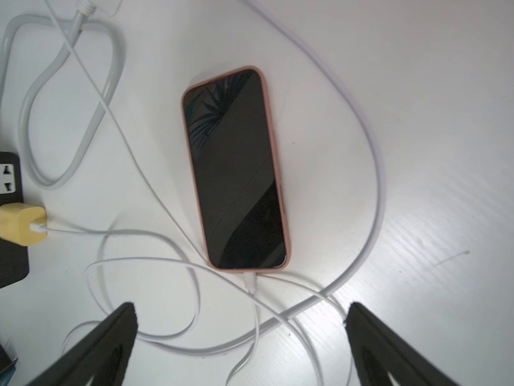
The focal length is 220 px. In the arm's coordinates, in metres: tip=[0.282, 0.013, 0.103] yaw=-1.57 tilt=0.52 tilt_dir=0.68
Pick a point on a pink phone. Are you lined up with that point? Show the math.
Pink phone: pixel (226, 109)
Spot straight below the gripper: (277, 251)
Offset right in the picture ≈ -0.044 m
Offset up in the picture ≈ 0.107 m
Picture right, in the arm's axes = (cos(yaw), sin(yaw)) = (cos(-1.57), sin(-1.57)) = (0.001, -1.000)
Picture up, in the arm's axes = (-sin(yaw), cos(yaw)) = (1.000, 0.001)
Move = offset right · picture right + offset up · picture up = -0.044 · (0.001, -1.000) + 0.107 · (1.000, 0.001) = (0.107, 0.044) m
Target = tip + move = (0.282, 0.013) + (0.107, 0.044) = (0.389, 0.057) m
Distance to move = √(0.107² + 0.044²) = 0.116 m
Lined up (within 0.02 m)? 0.116 ≥ 0.02, so no
